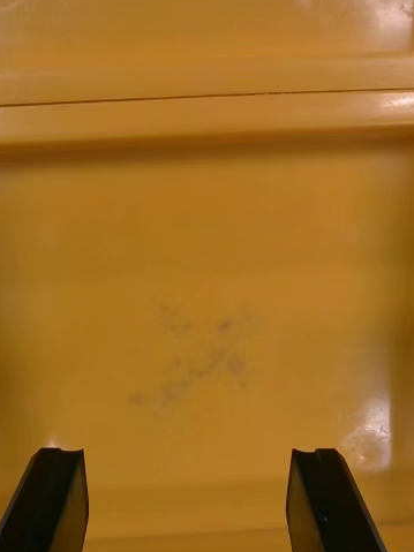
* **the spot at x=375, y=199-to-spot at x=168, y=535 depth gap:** 55 mm
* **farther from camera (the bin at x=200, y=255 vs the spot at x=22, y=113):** The bin at x=200, y=255
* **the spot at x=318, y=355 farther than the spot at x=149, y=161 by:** 43 mm
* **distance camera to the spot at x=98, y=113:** 188 mm
